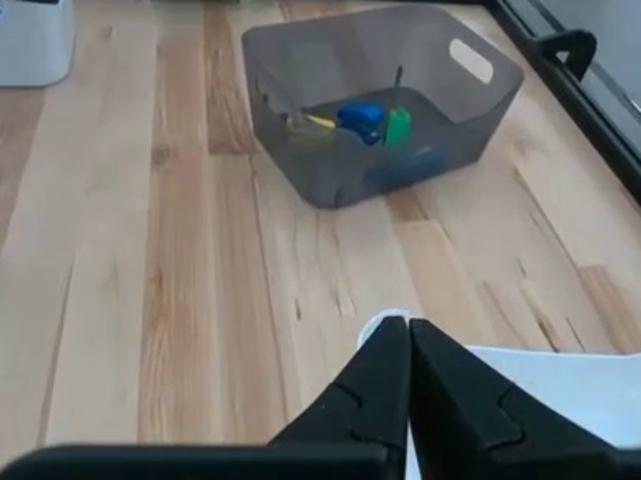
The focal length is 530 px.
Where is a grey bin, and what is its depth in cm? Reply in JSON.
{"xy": [326, 62], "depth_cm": 46.1}
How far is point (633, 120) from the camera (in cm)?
230.0
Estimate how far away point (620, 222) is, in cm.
43.9
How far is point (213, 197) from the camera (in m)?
0.393
